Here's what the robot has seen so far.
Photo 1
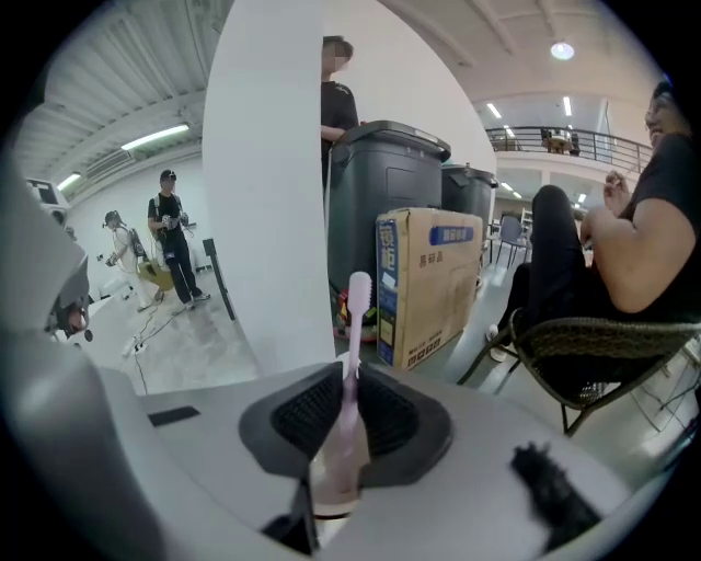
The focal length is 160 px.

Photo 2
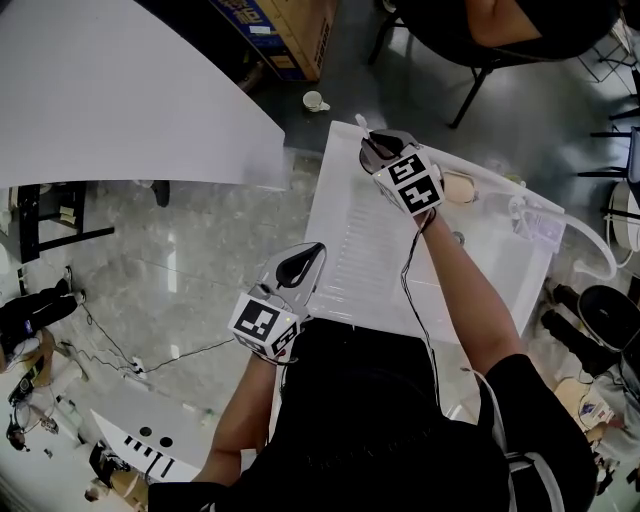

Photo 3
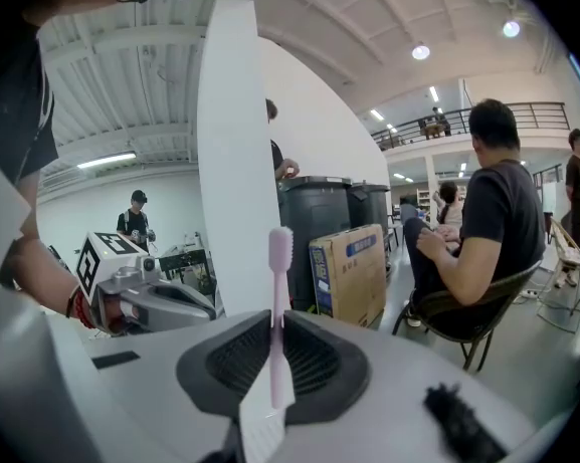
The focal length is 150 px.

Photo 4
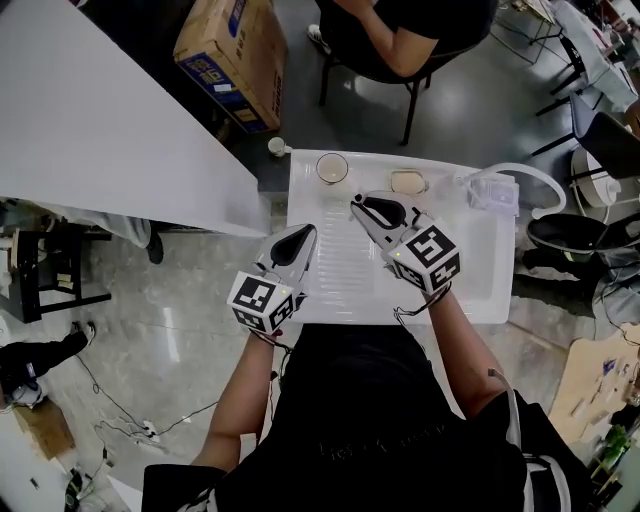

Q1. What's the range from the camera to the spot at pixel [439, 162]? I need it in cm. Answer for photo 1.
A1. 67 cm

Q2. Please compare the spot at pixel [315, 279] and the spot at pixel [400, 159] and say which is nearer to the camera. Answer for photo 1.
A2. The spot at pixel [315, 279]

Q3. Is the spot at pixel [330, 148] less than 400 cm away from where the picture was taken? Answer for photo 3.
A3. Yes

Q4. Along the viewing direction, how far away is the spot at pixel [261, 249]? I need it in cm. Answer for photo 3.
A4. 51 cm

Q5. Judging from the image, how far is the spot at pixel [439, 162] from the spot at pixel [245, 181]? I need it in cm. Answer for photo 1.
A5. 86 cm

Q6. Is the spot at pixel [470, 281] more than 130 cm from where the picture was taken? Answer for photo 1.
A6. No

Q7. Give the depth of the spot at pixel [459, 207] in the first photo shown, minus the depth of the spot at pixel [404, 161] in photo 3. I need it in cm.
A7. -345 cm

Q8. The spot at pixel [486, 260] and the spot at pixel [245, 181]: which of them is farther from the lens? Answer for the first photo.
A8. The spot at pixel [486, 260]

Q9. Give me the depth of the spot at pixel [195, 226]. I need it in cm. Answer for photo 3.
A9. 334 cm

